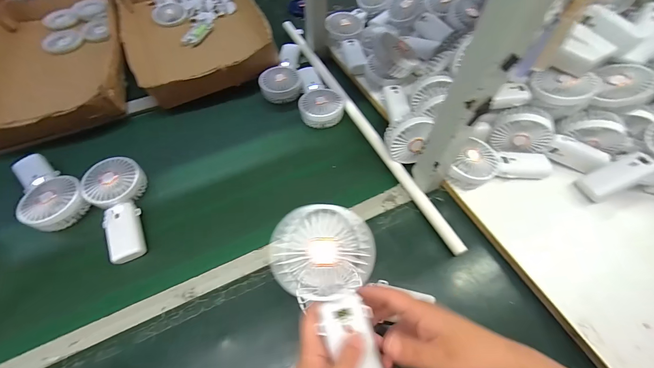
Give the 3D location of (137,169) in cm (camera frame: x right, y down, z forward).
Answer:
(-32.5, -2.4, 48.7)

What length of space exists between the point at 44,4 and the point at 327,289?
1.098 m

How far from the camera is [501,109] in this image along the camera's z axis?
47.8 centimetres

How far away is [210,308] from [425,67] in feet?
1.836

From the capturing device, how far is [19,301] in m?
0.420

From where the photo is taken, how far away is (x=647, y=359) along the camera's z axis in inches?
13.89

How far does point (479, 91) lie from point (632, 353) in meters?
0.386

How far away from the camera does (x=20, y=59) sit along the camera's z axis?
660 millimetres

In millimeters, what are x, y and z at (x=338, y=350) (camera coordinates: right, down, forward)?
(11, 150, 257)

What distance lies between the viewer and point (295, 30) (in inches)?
28.90

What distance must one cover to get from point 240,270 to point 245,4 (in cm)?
70.3

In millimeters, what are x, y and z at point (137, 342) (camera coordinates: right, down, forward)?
(-246, 206, 368)

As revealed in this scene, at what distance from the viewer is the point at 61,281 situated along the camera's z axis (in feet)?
1.446

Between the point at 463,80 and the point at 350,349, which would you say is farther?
the point at 463,80

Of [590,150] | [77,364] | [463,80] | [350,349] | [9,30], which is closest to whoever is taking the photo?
[350,349]

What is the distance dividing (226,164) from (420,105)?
0.370m

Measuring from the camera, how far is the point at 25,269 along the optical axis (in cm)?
43.3

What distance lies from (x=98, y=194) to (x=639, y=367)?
0.789 metres

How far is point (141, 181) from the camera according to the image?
0.488m

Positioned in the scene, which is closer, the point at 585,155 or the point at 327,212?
the point at 327,212

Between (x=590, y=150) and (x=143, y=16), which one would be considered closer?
(x=590, y=150)

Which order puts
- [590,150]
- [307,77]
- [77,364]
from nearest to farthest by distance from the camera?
1. [77,364]
2. [590,150]
3. [307,77]

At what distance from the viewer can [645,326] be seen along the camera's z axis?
368 millimetres
